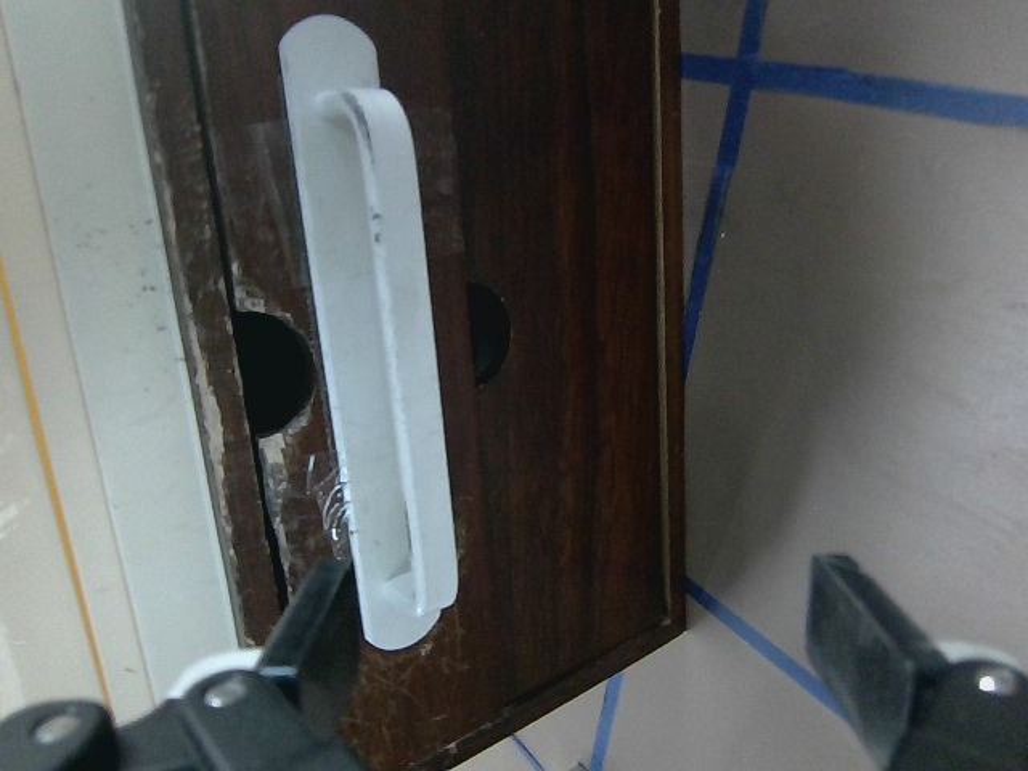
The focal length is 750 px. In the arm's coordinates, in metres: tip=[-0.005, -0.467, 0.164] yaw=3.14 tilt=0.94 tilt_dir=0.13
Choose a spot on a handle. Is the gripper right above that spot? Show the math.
Handle: pixel (347, 124)
Going straight down, the gripper lands at: (967, 404)
Offset right in the picture ≈ -0.104 m
Offset up in the picture ≈ 0.091 m
Picture right, in the arm's axes = (cos(yaw), sin(yaw)) = (cos(3.14), sin(3.14)) = (-1.000, 0.002)
Picture up, in the arm's axes = (-sin(yaw), cos(yaw)) = (-0.002, -1.000)
Move = offset right × picture right + offset up × picture up = -0.104 × (-1.000, 0.002) + 0.091 × (-0.002, -1.000) = (0.104, -0.091) m
Target = tip + move = (-0.005, -0.467) + (0.104, -0.091) = (0.099, -0.558) m
Length of the move = √(0.104² + (-0.091)²) = 0.138 m
Lined up (within 0.02 m)? 0.138 ≥ 0.02, so no
